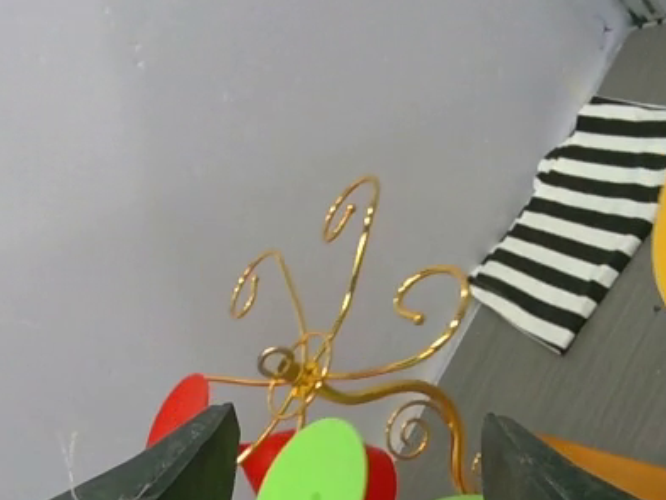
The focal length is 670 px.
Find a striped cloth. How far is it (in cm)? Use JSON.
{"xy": [548, 273], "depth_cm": 73.5}
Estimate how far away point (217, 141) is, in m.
0.651
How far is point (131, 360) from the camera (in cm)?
65.4
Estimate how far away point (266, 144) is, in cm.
67.5
